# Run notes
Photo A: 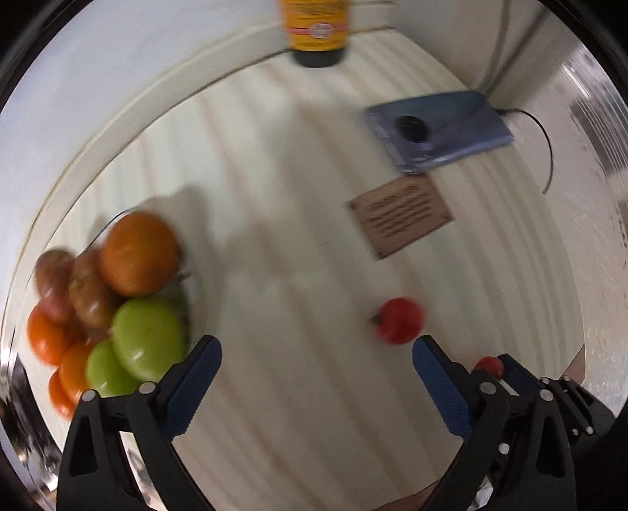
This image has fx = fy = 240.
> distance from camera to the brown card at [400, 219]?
16.9 centimeters
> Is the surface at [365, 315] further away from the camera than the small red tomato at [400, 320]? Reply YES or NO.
YES
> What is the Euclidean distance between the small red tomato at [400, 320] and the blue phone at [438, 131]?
16.3 centimeters
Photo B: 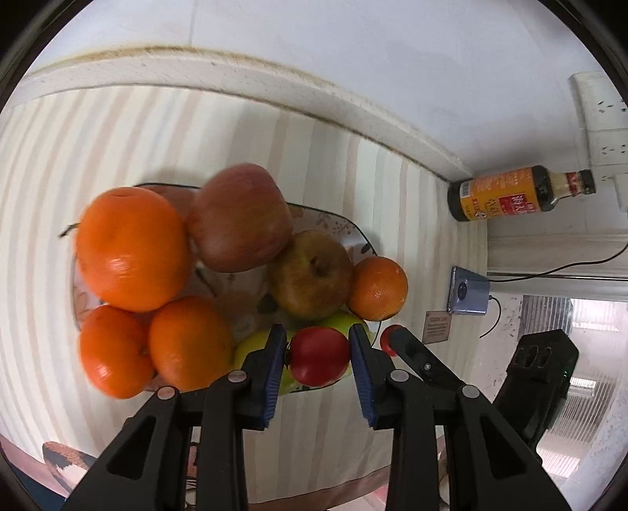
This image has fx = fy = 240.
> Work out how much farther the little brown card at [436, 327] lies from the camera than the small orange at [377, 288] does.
14.1 centimeters
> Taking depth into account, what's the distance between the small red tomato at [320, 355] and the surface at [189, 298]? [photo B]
9.3 centimeters
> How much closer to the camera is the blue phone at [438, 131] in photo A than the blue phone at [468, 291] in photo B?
18.4 centimeters
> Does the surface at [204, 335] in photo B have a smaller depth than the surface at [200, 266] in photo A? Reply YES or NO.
YES
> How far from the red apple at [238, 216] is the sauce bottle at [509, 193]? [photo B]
32.5 centimeters
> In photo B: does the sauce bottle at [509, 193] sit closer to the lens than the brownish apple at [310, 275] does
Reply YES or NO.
NO
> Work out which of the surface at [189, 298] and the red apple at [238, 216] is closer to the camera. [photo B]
the red apple at [238, 216]
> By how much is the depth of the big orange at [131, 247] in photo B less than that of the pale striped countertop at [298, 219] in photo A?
7.9 centimeters
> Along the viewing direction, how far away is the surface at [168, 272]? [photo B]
11.2 centimeters
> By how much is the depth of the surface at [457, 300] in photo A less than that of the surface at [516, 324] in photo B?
24.1 centimeters
